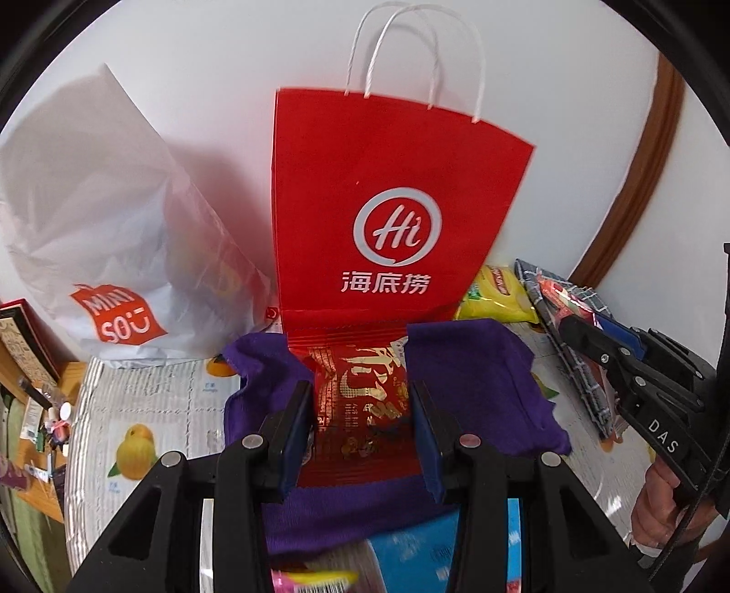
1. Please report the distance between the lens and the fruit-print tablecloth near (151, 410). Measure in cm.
23 centimeters
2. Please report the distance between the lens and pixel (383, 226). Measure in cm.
24 centimeters
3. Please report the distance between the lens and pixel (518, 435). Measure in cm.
27 centimeters
